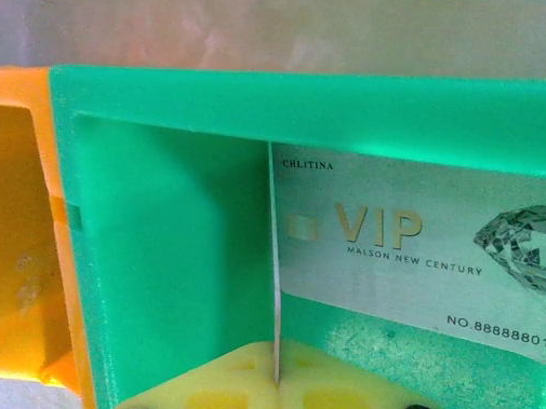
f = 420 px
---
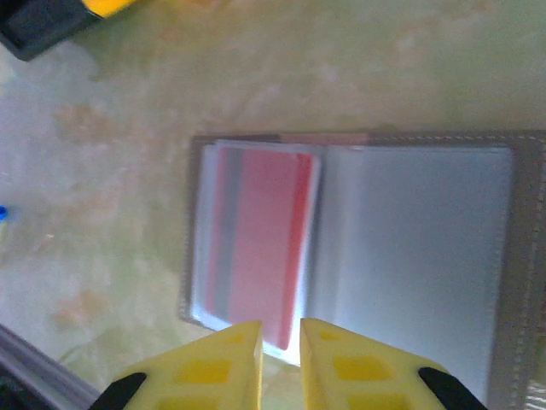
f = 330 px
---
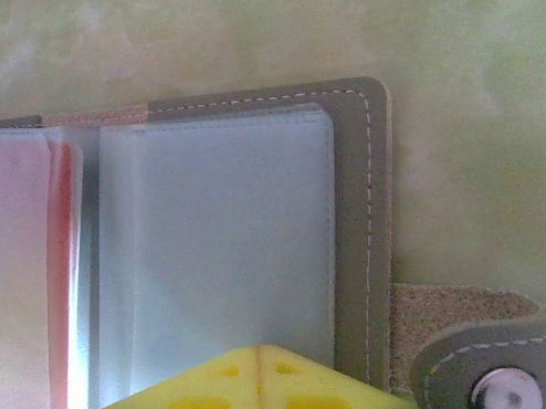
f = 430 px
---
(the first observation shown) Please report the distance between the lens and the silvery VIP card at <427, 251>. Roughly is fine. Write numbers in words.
Twelve centimetres
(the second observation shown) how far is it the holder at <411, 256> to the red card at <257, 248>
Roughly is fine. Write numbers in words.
Seven centimetres
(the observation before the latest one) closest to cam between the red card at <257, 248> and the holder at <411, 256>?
The holder
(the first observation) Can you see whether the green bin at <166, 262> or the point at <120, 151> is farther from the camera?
The green bin at <166, 262>
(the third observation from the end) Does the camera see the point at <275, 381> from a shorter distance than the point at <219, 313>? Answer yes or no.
Yes
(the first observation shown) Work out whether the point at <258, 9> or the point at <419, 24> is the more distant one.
The point at <258, 9>
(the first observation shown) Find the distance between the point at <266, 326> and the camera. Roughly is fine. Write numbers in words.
Sixteen centimetres
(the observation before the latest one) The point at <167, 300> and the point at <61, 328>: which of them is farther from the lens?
The point at <61, 328>
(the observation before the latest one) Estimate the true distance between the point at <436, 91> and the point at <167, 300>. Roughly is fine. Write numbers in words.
Eighteen centimetres
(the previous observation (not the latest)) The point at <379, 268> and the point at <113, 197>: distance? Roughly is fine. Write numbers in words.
Twenty centimetres
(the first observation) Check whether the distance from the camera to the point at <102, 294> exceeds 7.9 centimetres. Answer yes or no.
Yes
